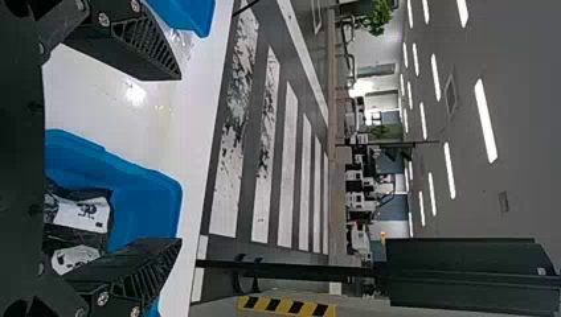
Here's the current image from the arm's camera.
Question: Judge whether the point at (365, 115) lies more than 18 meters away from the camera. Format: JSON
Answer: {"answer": false}

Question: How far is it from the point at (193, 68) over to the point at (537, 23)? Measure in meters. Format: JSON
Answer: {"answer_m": 3.73}

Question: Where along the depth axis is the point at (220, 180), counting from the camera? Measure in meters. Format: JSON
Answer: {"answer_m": 2.21}

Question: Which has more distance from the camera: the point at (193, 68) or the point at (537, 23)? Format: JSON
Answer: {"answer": "point at (537, 23)"}

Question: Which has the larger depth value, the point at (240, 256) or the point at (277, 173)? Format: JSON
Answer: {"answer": "point at (277, 173)"}

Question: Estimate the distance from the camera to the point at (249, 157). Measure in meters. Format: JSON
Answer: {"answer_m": 2.75}

